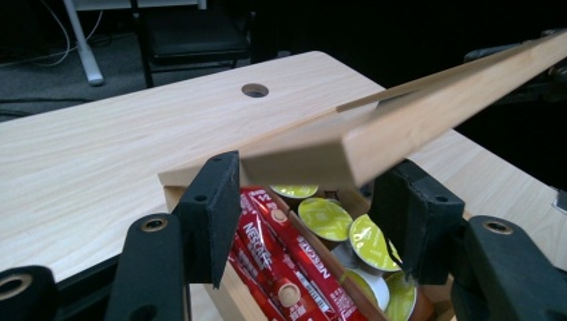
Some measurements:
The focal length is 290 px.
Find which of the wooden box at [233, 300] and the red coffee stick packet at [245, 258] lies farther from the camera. the red coffee stick packet
